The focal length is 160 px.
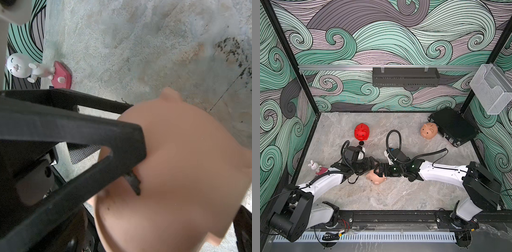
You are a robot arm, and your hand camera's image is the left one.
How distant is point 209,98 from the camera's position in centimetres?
13.8

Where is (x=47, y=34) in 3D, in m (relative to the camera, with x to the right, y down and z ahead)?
(-0.192, -0.216, 0.445)

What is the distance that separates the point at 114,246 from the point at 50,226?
34 mm

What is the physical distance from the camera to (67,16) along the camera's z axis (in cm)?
36.1

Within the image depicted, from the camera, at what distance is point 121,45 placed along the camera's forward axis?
23.2 cm

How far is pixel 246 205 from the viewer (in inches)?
4.62

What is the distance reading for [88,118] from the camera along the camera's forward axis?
69 millimetres

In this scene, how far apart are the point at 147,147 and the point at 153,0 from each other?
18.4 cm

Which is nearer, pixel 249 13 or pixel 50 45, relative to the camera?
pixel 249 13

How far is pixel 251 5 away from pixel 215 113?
0.087m

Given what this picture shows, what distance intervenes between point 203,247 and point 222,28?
19.7 cm

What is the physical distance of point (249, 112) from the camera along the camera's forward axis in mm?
114

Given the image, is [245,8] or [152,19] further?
[152,19]

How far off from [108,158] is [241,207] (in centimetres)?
7.9

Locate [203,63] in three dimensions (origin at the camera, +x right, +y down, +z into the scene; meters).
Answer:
(0.075, -0.057, 0.142)

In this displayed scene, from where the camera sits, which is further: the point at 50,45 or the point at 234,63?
the point at 50,45

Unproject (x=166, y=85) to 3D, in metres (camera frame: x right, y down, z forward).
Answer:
(0.047, -0.043, 0.174)

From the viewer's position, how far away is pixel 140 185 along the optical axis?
0.263 feet

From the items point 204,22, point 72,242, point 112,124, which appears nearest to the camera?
point 112,124

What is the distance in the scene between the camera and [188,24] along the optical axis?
0.153m

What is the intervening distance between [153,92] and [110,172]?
0.134m

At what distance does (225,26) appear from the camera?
0.126 metres

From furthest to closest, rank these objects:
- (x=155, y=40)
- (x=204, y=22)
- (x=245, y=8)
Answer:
(x=155, y=40), (x=204, y=22), (x=245, y=8)
